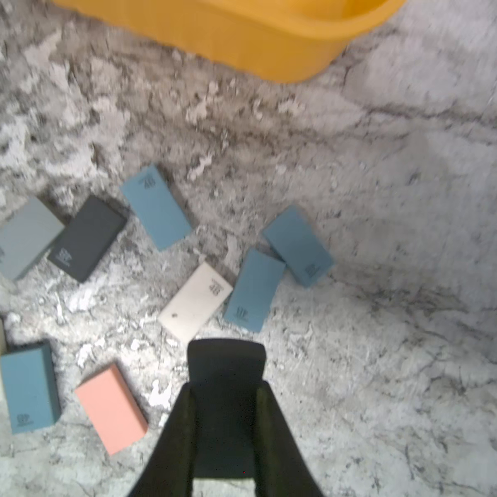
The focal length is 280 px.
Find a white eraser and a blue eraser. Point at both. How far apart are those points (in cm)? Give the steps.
White eraser: at (204, 292), depth ≈ 17.3 cm
Blue eraser: at (154, 206), depth ≈ 17.0 cm
Difference across the image ≈ 5.8 cm
Depth difference = 17.3 - 17.0 = 0.3 cm
Total distance = √(difference across the image² + depth difference²) = √(5.8² + 0.3²) = 5.8 cm
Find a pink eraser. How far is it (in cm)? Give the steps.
Pixel: (104, 396)
Opposite edges: (94, 376), (131, 444)
Size in the image = √((131 - 94)² + (444 - 376)²) = 77 px
True size ≈ 4.5 cm
Distance from the camera = focal length × true size / size in the image = 280 × 4.5 / 77 = 16.4 cm
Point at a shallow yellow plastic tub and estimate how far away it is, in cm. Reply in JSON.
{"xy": [278, 38], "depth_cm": 12.8}
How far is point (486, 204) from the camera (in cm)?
19.4
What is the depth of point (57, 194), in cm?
17.6
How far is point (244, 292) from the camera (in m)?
0.175
